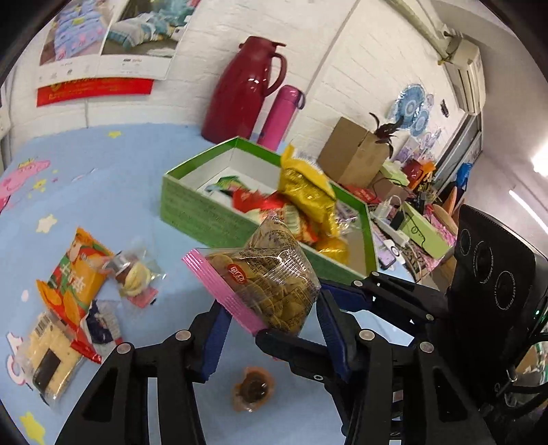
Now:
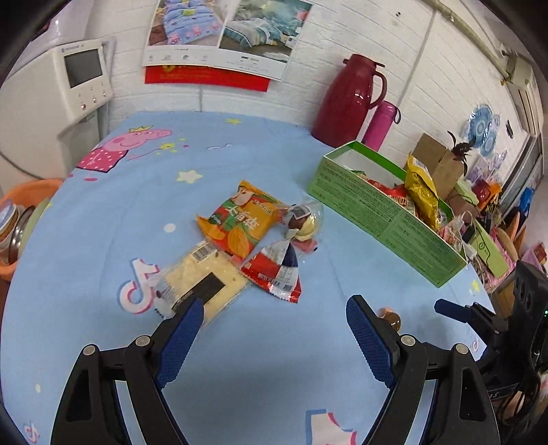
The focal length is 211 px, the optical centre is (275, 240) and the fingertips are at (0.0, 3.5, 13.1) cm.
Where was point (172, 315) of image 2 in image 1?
[36, 389]
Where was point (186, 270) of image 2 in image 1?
[32, 347]
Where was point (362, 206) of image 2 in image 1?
[218, 231]
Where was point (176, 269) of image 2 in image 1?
[28, 346]
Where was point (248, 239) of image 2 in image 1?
[77, 304]
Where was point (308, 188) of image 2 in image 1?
[161, 213]
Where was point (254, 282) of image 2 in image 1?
[85, 355]
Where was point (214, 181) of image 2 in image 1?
[63, 226]
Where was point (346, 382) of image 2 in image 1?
out of view
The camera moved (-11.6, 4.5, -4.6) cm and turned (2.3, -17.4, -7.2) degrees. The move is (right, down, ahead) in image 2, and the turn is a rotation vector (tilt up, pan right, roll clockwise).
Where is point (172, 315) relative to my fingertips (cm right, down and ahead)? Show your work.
In image 1: (36, 389)
Lens distortion: too large to triangulate
Depth ~ 14.6 cm
Right of the camera ~ -8.2 cm
Down from the camera ~ 5.9 cm
From the fingertips = (right, down, depth) - fingertips = (-8.2, 5.9, 14.6) - (0.0, 3.5, 13.1) = (-8.2, 2.4, 1.5) cm
Would the fingertips close on that exact spot? no
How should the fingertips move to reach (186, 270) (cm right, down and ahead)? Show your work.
In image 1: (32, 347)
Lens distortion: too large to triangulate
Depth ~ 16.8 cm
Right of the camera ~ -7.6 cm
Down from the camera ~ 2.5 cm
From the fingertips = (right, down, depth) - fingertips = (-7.6, 2.5, 16.8) - (0.0, 3.5, 13.1) = (-7.6, -1.0, 3.7) cm
Would the fingertips close on that exact spot? no
